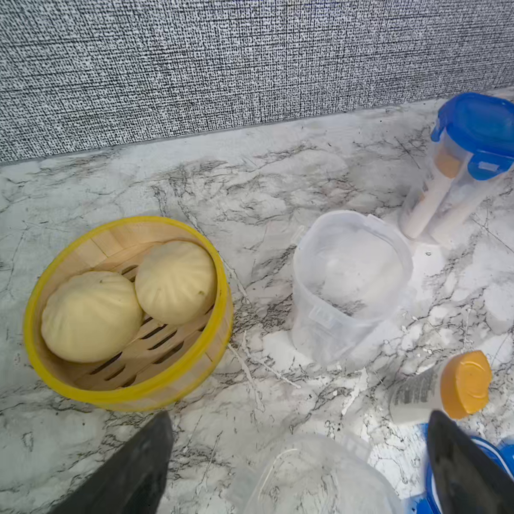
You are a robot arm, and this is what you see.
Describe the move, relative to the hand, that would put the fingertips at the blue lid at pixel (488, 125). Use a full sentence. Your fingertips get to the blue lid at pixel (488, 125) if you move the hand 17.5 centimetres right, 7.4 centimetres up and 21.9 centimetres forward.
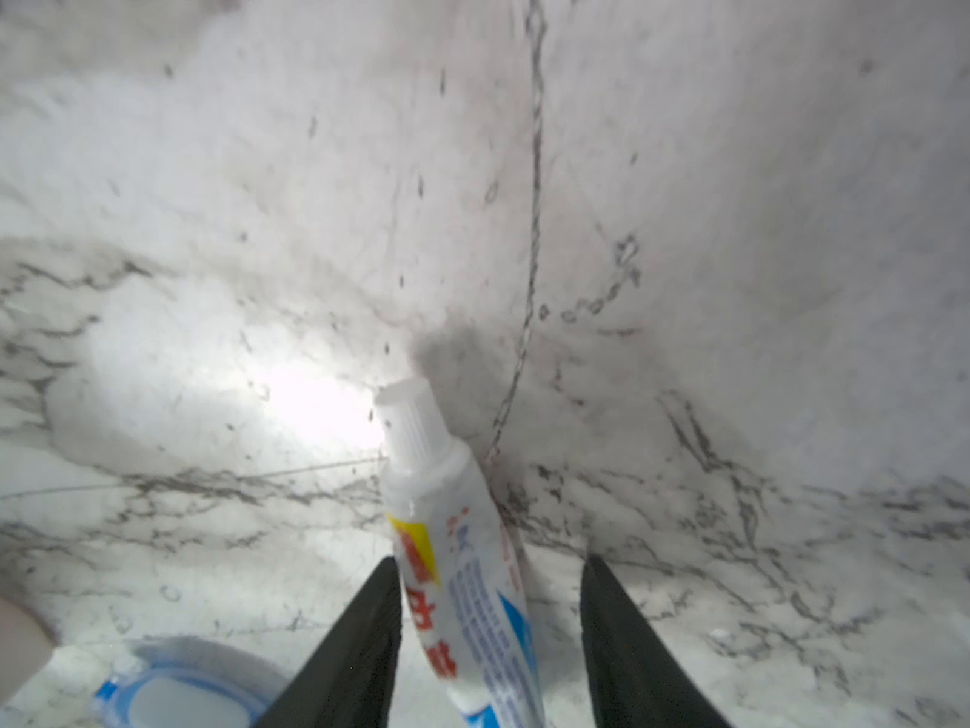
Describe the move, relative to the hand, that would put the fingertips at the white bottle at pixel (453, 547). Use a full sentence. Your fingertips get to the white bottle at pixel (453, 547) if you move the hand 0.8 centimetres left, 2.1 centimetres up and 0.8 centimetres back.
